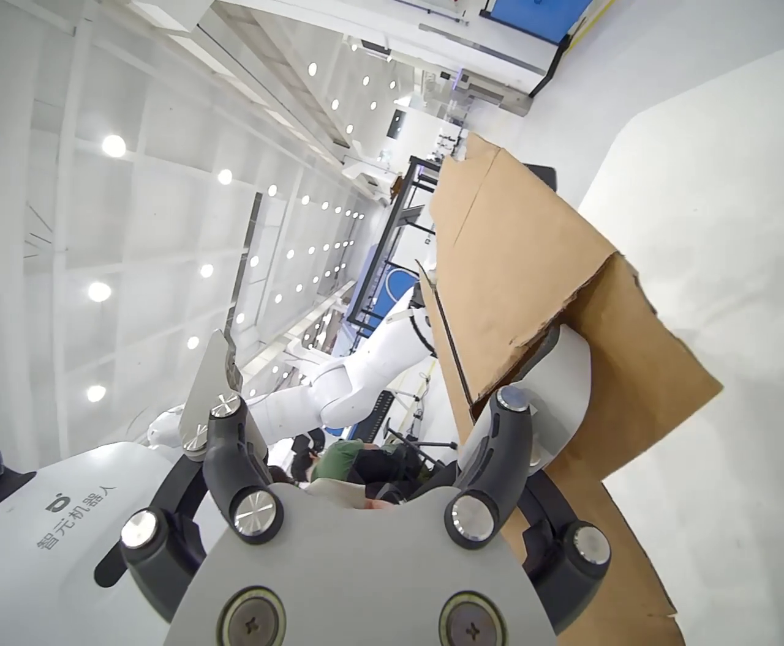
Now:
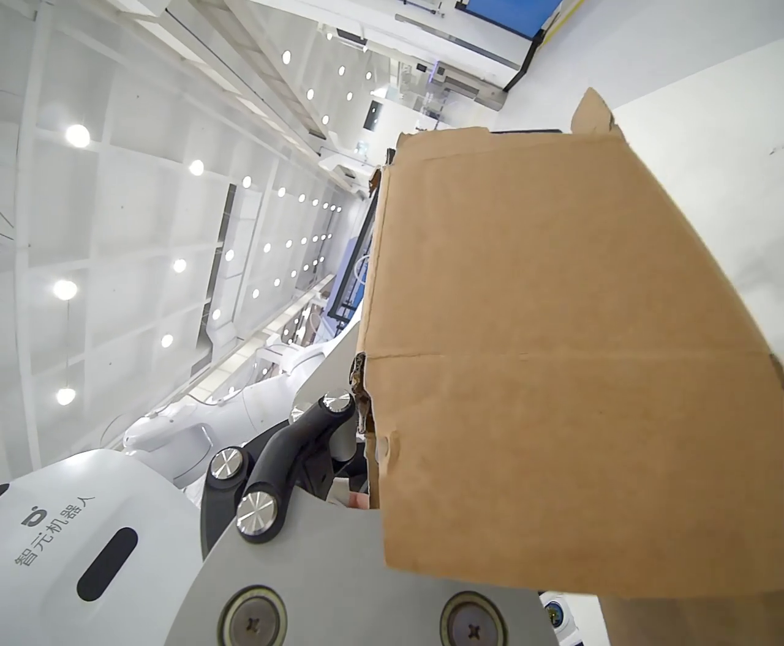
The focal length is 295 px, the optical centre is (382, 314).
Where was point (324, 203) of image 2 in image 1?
[347, 210]
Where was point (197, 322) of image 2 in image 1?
[222, 325]
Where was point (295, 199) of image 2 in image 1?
[318, 206]
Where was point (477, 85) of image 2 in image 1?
[502, 91]
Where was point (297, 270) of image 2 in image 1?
[319, 276]
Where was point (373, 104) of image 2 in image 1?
[397, 112]
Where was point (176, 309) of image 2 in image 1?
[202, 312]
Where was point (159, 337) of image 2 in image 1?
[185, 339]
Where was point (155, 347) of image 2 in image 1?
[181, 349]
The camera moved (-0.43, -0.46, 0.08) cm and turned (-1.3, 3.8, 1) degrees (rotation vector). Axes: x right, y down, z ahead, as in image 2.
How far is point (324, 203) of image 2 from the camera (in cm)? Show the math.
In image 1: (347, 210)
Lens distortion: small
Corrected for the turn = (347, 210) rotated by (1.3, -3.8, -1) degrees = (325, 202)
Disparity in x = 325 - 324 = 1 px, too small to triangulate
Estimated depth ≈ 562.6 cm
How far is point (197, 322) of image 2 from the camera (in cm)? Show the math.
In image 1: (222, 325)
Lens distortion: small
Corrected for the turn = (222, 325) rotated by (1.3, -3.8, -1) degrees = (196, 322)
Disparity in x = 196 - 197 = -1 px, too small to triangulate
Estimated depth ≈ 428.9 cm
